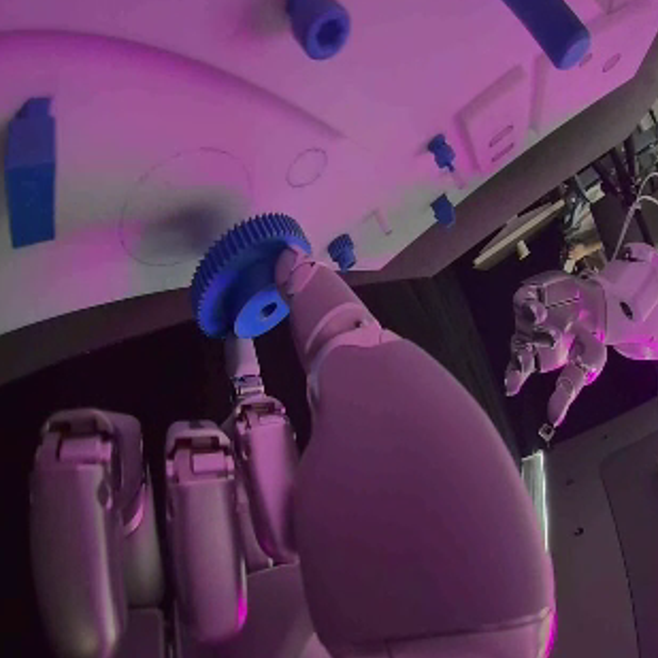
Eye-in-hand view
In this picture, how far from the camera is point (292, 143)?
about 12.2 centimetres

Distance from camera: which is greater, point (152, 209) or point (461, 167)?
point (461, 167)

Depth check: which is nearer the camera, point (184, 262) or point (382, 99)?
point (382, 99)

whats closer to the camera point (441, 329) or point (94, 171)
point (94, 171)

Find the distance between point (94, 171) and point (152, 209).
about 3.2 centimetres

